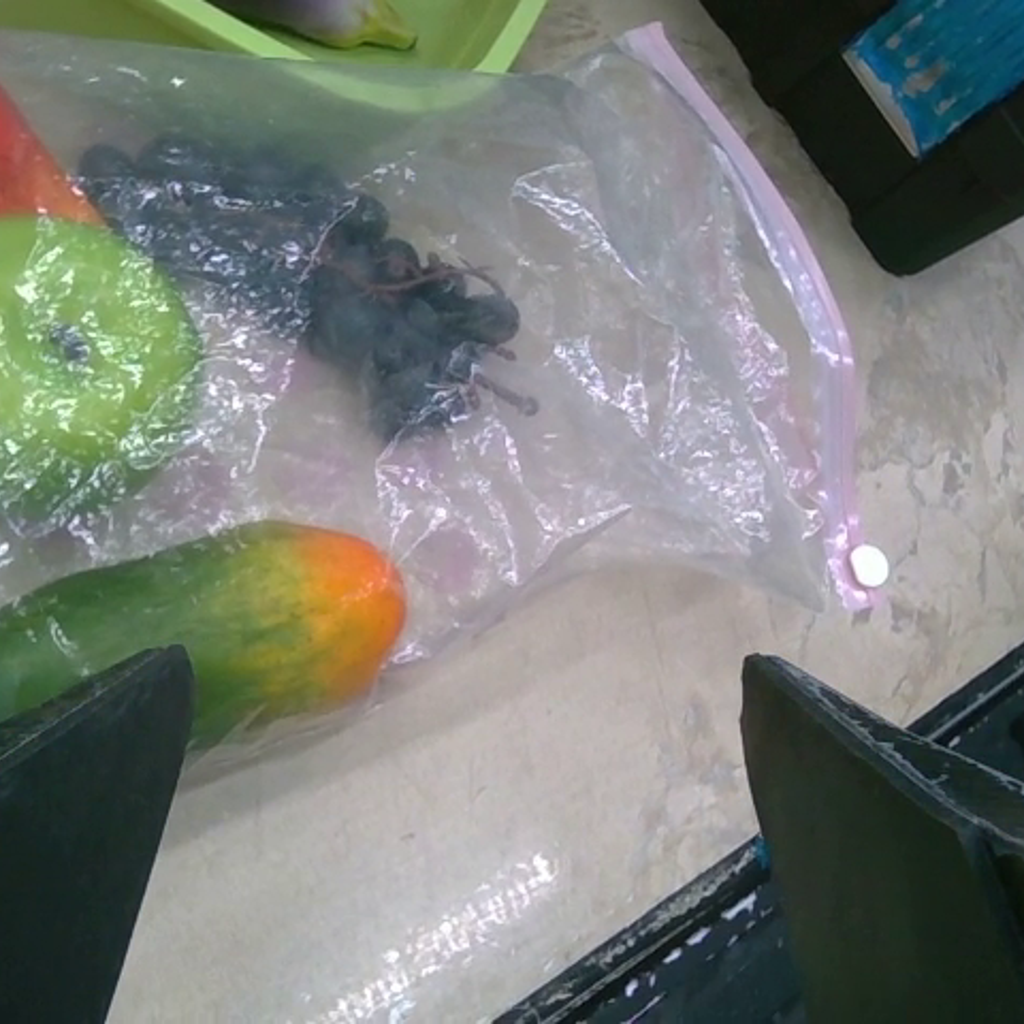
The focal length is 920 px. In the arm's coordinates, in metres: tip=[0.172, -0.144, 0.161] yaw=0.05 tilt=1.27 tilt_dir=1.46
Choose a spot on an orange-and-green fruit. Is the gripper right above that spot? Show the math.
Orange-and-green fruit: pixel (274, 596)
Going straight down, the gripper lands at: (233, 771)
Error right in the image ≈ -0.009 m (measured in the arm's xy plane; from this camera angle, the point appears right of the landing spot)
Error up in the image ≈ 0.037 m
Image right, in the arm's axes = (cos(yaw), sin(yaw)) = (cos(0.05), sin(0.05)) = (0.999, 0.050)
Image up, in the arm's axes = (-sin(yaw), cos(yaw)) = (-0.050, 0.999)
Move = error right × image right + error up × image up = -0.009 × (0.999, 0.050) + 0.037 × (-0.050, 0.999) = (-0.011, 0.037) m
Goal = tip + move = (0.172, -0.144) + (-0.011, 0.037) = (0.161, -0.107) m
Length of the move = √((-0.011)² + 0.037²) = 0.039 m
Lined up (within 0.02 m)? 0.039 ≥ 0.02, so no
